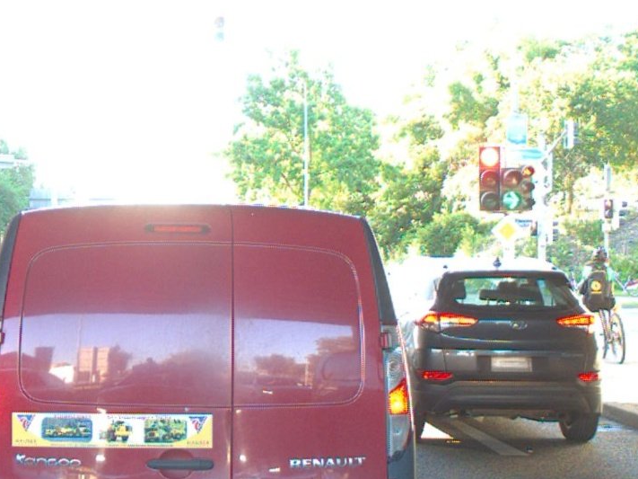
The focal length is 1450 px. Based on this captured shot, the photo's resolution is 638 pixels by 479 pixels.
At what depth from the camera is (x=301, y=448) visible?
5.08m

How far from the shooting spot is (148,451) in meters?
5.02

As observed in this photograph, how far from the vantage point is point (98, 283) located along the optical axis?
5.10 m

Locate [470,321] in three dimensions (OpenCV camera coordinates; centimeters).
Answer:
(133, 69, 1290)

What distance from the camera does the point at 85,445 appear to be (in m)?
4.99

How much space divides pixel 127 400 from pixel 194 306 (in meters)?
0.39

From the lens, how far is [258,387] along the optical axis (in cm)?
507

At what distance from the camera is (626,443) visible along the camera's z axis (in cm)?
1356

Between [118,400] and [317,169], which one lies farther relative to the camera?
[317,169]

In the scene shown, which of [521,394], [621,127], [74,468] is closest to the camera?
[74,468]

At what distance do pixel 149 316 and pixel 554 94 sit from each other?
217 ft

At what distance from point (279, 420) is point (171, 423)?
0.38m

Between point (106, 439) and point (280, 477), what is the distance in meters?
0.62

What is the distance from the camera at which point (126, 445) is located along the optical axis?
198 inches

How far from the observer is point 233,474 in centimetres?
503

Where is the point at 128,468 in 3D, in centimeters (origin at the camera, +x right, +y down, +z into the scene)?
(-66, 76, 500)

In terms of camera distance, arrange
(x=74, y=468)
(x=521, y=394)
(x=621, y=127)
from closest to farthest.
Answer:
1. (x=74, y=468)
2. (x=521, y=394)
3. (x=621, y=127)

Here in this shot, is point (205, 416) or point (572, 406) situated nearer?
point (205, 416)

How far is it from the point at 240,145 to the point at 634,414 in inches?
2358

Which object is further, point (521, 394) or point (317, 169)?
point (317, 169)

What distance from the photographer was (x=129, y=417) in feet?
16.5

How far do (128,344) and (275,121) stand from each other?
6802 cm

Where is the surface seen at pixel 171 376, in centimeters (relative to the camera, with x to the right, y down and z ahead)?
(-51, 46, 503)
